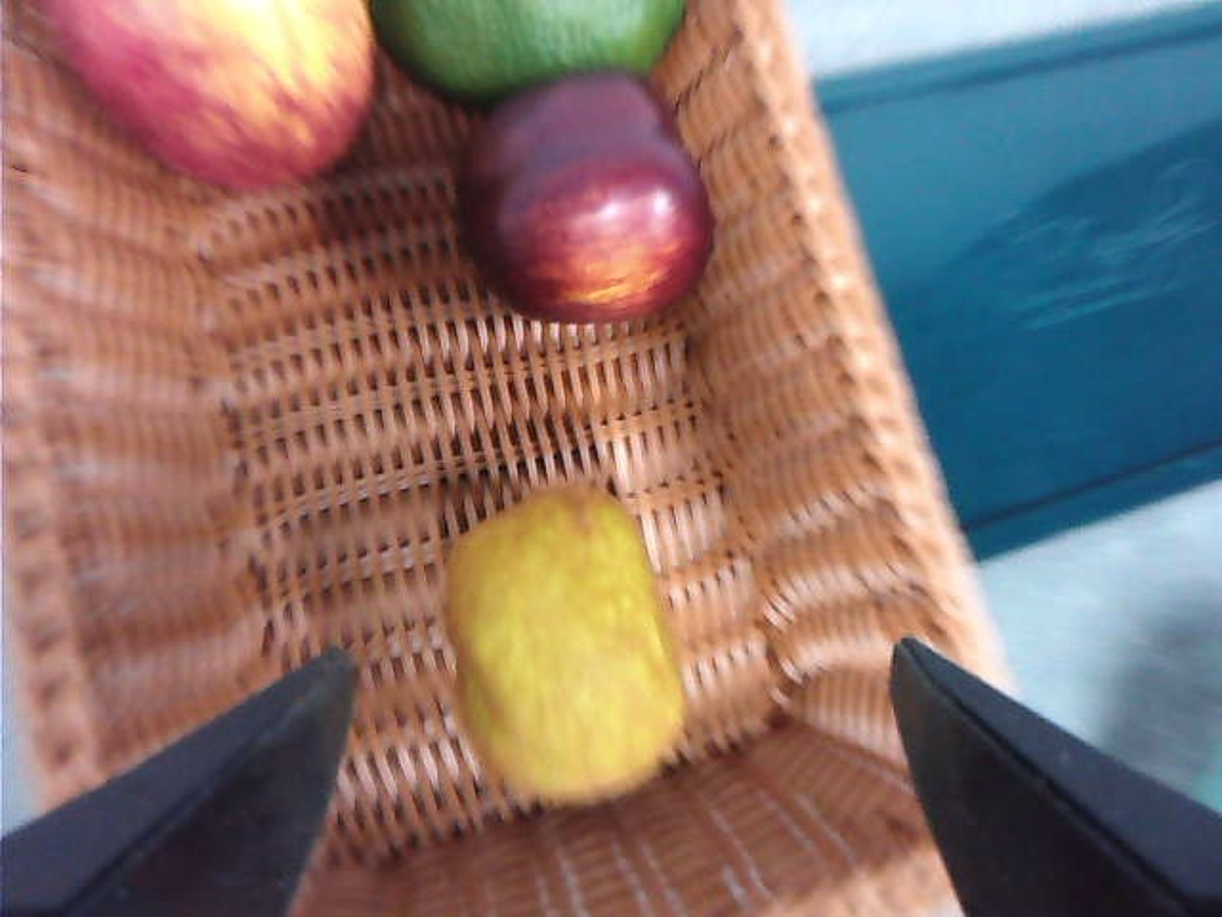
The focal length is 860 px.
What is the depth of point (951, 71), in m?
0.296
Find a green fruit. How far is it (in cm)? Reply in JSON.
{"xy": [526, 35], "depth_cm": 21.9}
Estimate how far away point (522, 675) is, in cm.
18.7
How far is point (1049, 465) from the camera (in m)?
0.274
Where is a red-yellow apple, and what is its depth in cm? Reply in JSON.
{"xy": [212, 79], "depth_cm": 19.4}
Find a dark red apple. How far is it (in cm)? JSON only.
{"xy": [589, 197], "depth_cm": 20.2}
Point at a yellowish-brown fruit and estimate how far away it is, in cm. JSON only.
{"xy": [564, 648], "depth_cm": 18.7}
